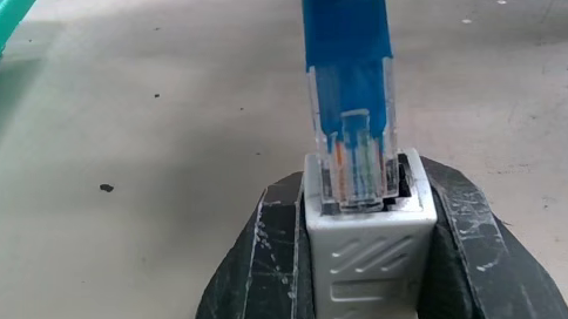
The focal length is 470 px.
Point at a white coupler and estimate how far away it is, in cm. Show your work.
Pixel: (365, 252)
Edges: (311, 248), (430, 240)
Apparent size = √((430 − 311)² + (248 − 240)²) = 119 px
Real size ≈ 1.8 cm
Distance from the camera = focal length × real size / apparent size = 470 × 1.8 / 119 = 7.1 cm
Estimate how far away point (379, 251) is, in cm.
7.3
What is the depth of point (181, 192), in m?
0.12
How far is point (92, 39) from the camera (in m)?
0.18
